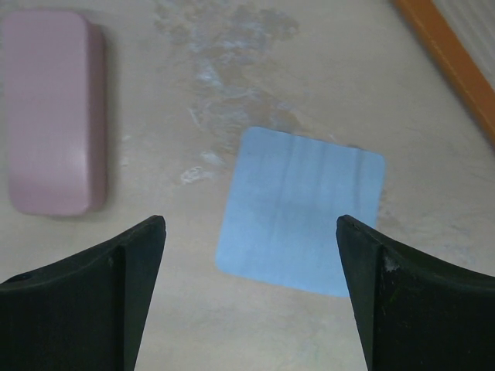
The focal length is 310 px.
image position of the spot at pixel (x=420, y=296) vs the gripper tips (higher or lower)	lower
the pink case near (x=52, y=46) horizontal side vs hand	left
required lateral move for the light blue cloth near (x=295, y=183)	right
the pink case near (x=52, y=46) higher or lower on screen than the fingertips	higher
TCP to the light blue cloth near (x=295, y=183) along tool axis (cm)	9.4
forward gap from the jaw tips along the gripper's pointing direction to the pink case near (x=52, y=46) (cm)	15.4
